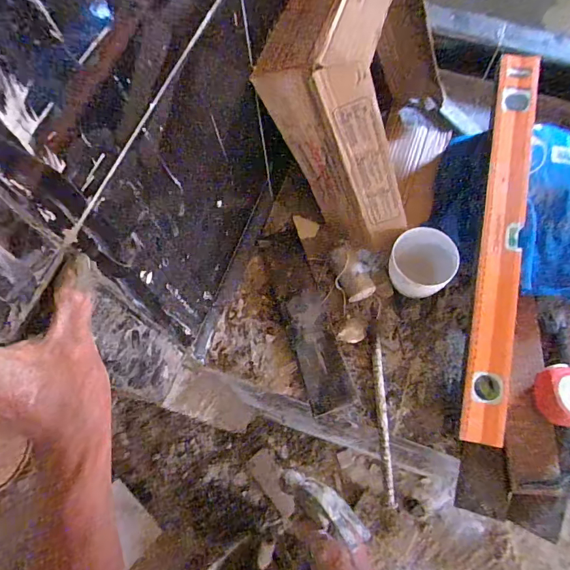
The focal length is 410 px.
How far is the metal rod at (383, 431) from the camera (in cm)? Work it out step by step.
Endpoints: (375, 337), (393, 509)
Physical span ~ 24.4 cm
Span in the image = sqrt((393 - 375)**2 + (509 - 337)**2) = 173 px
Distance = focal length * physical span / span in the image = 410 * 24.4 / 173 = 57.8 cm
